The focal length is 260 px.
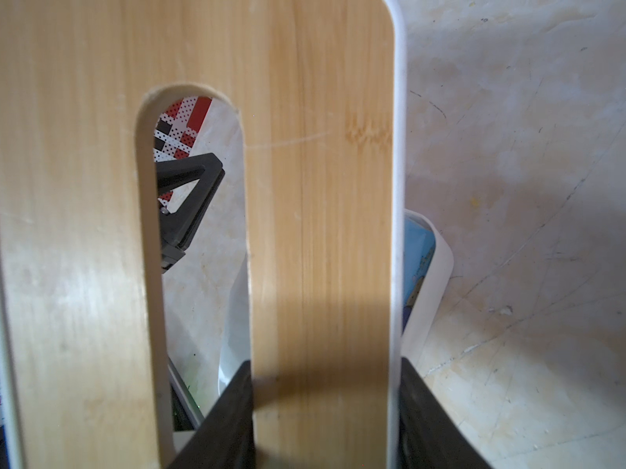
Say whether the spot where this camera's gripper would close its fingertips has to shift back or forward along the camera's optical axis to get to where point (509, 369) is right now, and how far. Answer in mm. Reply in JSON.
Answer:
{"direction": "forward", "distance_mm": 63}

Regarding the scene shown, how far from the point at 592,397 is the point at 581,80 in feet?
0.606

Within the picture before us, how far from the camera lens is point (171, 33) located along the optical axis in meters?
0.074

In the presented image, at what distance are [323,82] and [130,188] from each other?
0.207 ft

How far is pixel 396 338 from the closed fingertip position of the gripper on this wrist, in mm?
34

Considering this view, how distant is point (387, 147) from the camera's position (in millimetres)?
74

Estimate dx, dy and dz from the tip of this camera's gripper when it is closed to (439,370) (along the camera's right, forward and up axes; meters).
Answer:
(0.084, 0.084, -0.038)

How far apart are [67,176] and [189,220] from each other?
145 mm

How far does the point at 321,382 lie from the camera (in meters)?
0.080

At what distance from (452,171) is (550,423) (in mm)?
160

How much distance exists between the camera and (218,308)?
329mm

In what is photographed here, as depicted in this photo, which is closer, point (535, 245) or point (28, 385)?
point (28, 385)

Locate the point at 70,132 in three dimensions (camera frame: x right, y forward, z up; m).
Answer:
(-0.070, 0.078, 0.028)

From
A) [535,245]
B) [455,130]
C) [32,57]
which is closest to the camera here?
[32,57]

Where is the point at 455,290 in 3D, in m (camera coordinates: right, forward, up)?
(0.102, 0.185, -0.038)

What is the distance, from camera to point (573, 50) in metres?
0.177

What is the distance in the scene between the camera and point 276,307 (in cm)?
7.8

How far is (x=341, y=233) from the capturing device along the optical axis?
76 millimetres

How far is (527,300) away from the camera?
16.1cm

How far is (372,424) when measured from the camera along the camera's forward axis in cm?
7.9

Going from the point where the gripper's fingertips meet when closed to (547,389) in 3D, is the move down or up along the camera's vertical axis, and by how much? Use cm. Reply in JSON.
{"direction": "down", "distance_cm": 3.4}

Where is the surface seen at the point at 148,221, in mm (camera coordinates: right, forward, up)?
(-50, 82, 4)

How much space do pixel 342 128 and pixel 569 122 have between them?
193 millimetres

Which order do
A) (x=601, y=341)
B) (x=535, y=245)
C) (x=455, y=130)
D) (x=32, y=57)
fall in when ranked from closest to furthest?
(x=32, y=57) → (x=601, y=341) → (x=535, y=245) → (x=455, y=130)

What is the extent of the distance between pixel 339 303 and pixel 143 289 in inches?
2.32

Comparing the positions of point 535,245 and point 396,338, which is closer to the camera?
point 396,338

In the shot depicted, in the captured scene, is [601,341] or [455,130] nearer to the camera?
[601,341]
